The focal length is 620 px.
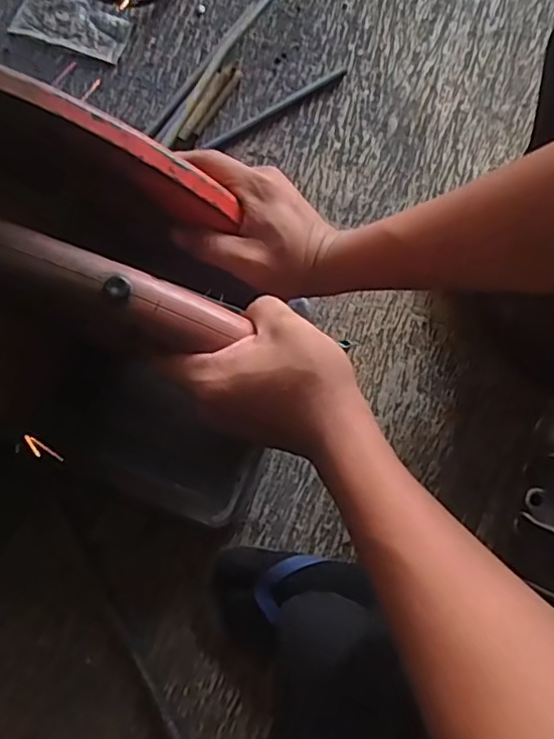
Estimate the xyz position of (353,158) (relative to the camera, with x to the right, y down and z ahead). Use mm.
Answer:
(94, -261, 752)

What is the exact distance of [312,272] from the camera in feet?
1.330

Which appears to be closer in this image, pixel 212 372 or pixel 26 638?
pixel 212 372

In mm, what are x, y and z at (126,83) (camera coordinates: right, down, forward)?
(-189, -358, 765)

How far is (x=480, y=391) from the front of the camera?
0.699m

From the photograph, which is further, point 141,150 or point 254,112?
point 254,112

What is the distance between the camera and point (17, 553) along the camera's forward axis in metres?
0.656

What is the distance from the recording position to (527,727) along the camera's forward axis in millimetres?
223

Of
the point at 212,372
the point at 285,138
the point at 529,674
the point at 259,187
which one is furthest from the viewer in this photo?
the point at 285,138

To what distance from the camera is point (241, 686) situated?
2.152ft

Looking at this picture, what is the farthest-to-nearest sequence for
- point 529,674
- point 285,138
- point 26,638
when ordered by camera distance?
1. point 285,138
2. point 26,638
3. point 529,674

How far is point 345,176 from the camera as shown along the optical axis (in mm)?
747

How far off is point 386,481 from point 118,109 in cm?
63.8

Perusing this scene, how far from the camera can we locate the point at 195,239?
1.327ft

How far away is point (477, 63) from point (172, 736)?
0.846 metres

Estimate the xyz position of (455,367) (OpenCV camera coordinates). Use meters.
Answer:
(0.204, -0.003, 0.705)

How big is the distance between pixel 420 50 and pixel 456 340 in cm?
38.5

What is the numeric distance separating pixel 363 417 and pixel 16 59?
701 millimetres

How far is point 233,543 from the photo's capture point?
0.669m

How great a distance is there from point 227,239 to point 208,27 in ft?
1.734

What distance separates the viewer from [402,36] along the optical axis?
778 millimetres

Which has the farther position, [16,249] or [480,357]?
[480,357]

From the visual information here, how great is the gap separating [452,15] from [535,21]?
109mm
